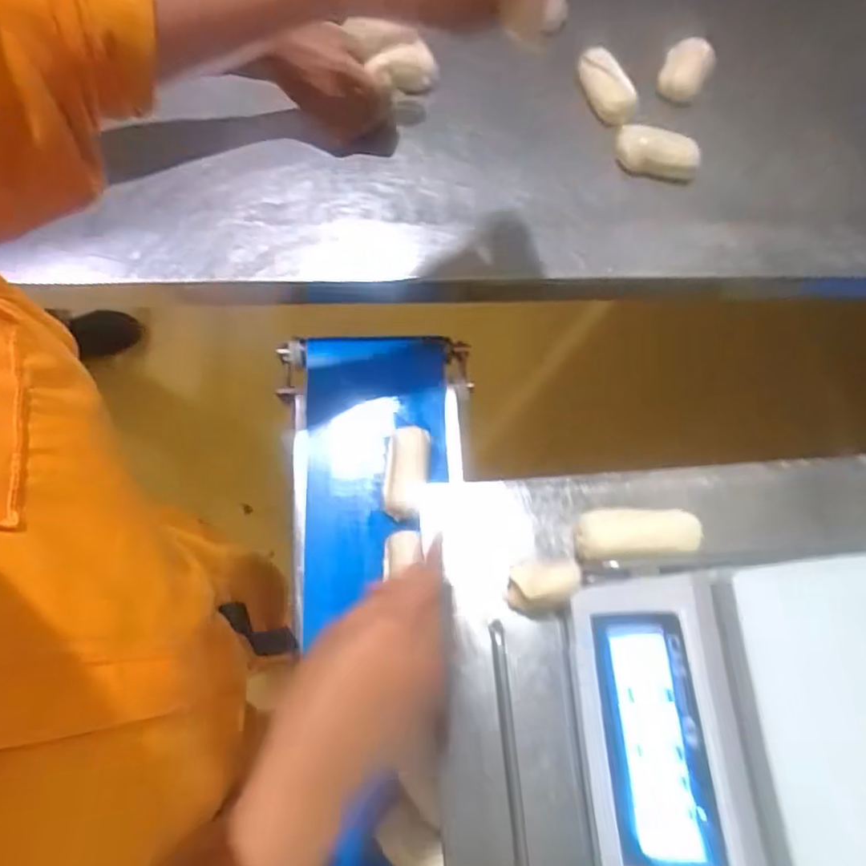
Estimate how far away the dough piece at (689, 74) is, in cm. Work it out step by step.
Endpoints: (704, 38), (666, 99)
Actual span ≈ 8.4 cm
Span in pixels = √((704 - 666)² + (99 - 38)²) = 72 px
Focal length ≈ 630 px
Depth = focal length × actual span / span in pixels = 630 × 8.4 / 72 = 73.5 cm
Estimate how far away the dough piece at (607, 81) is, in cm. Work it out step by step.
Endpoints: (587, 48), (626, 123)
Actual span ≈ 9.3 cm
Span in pixels = √((626 - 587)² + (123 - 48)²) = 85 px
Depth = focal length × actual span / span in pixels = 630 × 9.3 / 85 = 68.9 cm
